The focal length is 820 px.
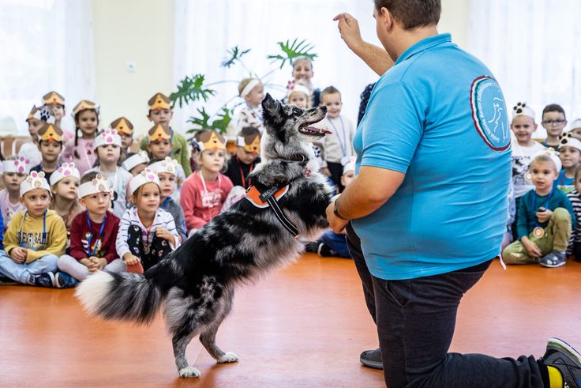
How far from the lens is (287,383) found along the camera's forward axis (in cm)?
345

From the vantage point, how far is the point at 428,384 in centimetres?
299

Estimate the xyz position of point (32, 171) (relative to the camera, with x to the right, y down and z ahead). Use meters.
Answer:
(-1.84, -0.16, 5.82)

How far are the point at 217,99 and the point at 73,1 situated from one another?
2142 mm

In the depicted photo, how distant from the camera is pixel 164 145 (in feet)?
23.8

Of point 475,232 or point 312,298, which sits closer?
point 475,232

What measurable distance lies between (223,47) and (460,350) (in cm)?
686

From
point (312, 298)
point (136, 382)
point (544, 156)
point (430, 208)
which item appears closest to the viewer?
point (430, 208)

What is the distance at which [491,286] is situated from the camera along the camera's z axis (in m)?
5.43

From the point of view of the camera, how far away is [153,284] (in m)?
3.53

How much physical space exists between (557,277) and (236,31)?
5.62m

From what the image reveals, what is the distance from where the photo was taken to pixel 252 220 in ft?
11.9

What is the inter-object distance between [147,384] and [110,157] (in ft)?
11.5

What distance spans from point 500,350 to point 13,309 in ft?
9.27

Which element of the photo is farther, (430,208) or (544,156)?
(544,156)

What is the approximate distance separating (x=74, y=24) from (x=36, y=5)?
532 millimetres

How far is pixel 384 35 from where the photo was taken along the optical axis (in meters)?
3.06

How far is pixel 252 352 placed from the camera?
3.94m

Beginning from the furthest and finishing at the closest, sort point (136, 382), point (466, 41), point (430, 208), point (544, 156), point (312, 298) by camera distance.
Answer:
point (466, 41)
point (544, 156)
point (312, 298)
point (136, 382)
point (430, 208)

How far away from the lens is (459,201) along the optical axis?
2881mm

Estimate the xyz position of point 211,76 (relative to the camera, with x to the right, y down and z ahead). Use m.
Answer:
(-0.98, -1.46, 10.09)

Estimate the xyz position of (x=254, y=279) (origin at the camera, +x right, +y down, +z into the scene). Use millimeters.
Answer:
(-161, 382, 3666)

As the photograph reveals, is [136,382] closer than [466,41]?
Yes
